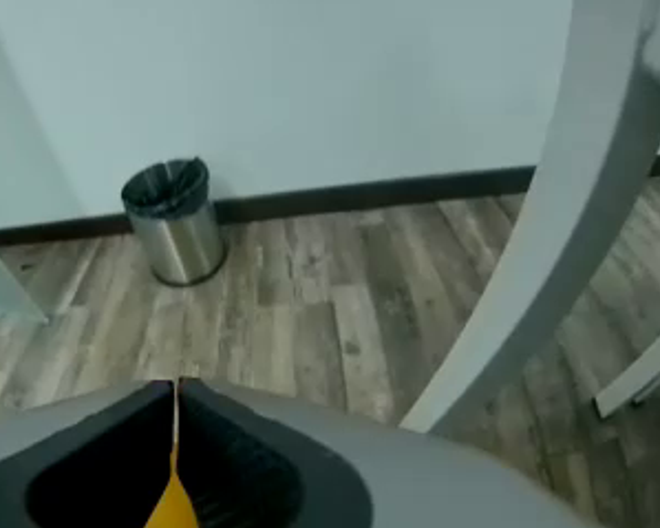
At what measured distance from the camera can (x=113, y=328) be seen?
784 millimetres

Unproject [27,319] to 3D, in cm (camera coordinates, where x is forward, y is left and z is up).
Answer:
(74.7, 90.3, -21.4)

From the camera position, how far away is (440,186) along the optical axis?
1.15 meters

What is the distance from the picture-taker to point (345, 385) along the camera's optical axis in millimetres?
756

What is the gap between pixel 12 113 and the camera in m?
0.63

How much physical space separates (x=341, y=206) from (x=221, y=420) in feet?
3.48

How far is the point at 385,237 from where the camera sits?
3.501ft

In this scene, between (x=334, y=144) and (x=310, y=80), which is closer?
(x=310, y=80)

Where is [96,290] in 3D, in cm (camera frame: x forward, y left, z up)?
(86.0, 70.4, -10.5)

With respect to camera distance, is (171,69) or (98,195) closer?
(171,69)

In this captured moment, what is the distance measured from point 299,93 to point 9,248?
129.9 cm

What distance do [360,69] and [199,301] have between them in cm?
75.8

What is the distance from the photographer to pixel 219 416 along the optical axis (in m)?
0.09

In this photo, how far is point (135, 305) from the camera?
841 mm

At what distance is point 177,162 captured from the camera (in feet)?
2.71

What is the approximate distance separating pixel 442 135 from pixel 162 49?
83.5cm

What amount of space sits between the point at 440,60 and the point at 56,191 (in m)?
1.28

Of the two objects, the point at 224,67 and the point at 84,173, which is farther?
the point at 84,173

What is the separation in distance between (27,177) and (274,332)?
99.3 cm

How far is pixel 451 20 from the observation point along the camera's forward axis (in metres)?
0.78

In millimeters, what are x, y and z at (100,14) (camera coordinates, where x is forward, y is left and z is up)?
(549, 512, 633)
